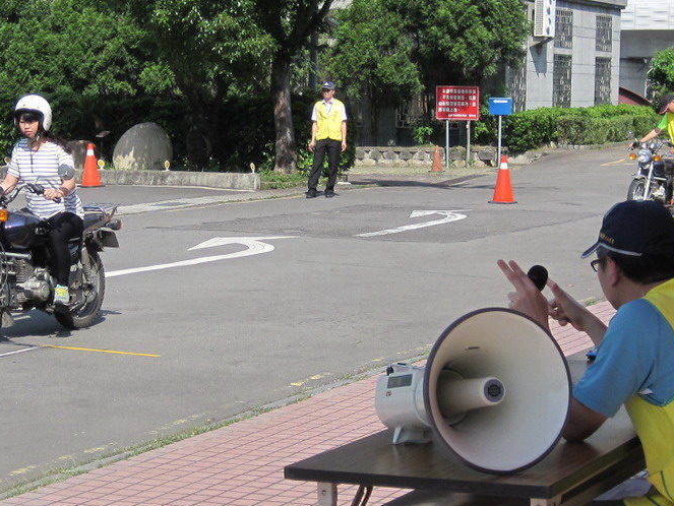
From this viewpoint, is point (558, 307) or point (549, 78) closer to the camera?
point (558, 307)

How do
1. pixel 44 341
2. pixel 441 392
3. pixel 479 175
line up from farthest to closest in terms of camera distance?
pixel 479 175 → pixel 44 341 → pixel 441 392

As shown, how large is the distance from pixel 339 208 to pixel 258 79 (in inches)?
253

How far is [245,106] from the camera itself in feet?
87.2

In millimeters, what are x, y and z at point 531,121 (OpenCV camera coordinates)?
(5593, -3794, 38949)

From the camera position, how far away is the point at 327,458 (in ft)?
11.5

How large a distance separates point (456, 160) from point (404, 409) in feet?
115

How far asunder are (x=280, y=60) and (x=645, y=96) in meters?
43.7

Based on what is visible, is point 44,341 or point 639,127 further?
point 639,127

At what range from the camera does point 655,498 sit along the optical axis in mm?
3633

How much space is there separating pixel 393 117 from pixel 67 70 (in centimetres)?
1394

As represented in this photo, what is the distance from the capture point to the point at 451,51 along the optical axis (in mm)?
38460

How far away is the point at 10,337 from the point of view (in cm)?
1047

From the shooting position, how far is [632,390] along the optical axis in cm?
354

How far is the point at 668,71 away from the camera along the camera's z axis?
2167 inches

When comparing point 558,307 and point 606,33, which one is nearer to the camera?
point 558,307

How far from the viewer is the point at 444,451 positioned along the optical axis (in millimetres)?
3467

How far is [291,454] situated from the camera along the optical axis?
7.07m

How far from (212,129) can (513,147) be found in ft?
46.6

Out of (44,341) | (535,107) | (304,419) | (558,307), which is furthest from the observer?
(535,107)

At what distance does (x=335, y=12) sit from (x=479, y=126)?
5315 mm

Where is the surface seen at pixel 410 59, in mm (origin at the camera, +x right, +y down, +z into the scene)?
(2132, -5634, 39199)

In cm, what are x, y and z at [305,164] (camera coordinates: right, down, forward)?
(-60, -170, 2577)
